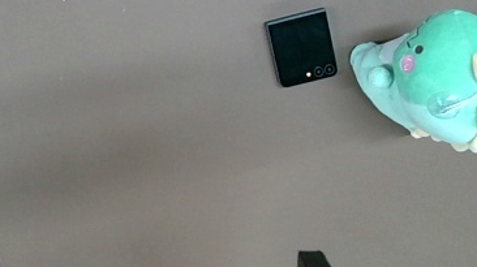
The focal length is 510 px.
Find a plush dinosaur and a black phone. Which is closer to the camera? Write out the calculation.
Plush dinosaur: at (445, 80), depth ≈ 44.4 cm
Black phone: at (300, 37), depth ≈ 59.9 cm
Compare the depths: 44.4 < 59.9
Closer to the camera: plush dinosaur
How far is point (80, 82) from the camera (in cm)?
62.5
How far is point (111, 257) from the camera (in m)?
0.670
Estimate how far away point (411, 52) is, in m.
0.468
